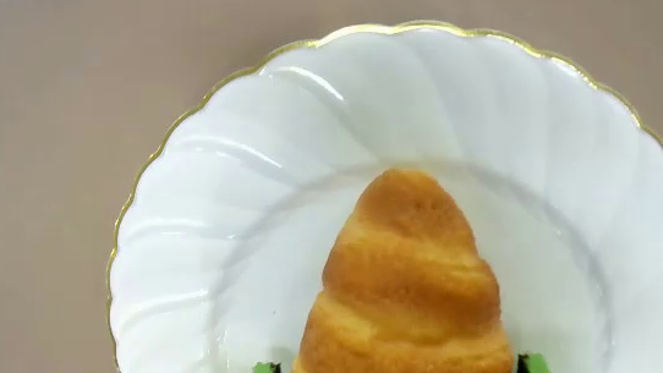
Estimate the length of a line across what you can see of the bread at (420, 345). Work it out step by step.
Physical size ≈ 6.0 cm
Edge pixels: (300, 345), (510, 345)
Size in the image = 510 - 300 = 210 px
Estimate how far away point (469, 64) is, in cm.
11.1
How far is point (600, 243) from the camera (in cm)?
12.6
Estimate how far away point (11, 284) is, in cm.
16.0
